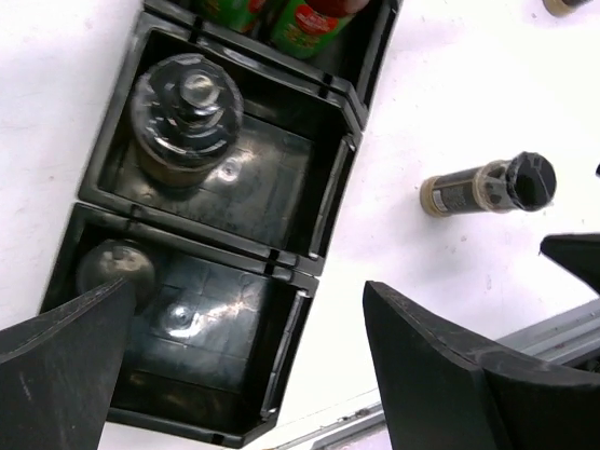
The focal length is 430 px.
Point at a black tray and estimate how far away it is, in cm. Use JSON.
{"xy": [213, 342], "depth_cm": 34.1}
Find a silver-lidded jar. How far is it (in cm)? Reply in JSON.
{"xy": [187, 103], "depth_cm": 20.0}
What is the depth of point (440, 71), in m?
0.39
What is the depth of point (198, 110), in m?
0.20
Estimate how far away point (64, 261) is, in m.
0.24
